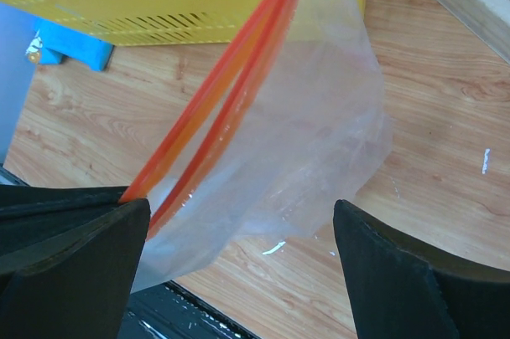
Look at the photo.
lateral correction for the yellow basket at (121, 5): left
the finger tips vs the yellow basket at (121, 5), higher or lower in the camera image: lower
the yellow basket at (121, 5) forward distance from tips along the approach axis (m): 0.273
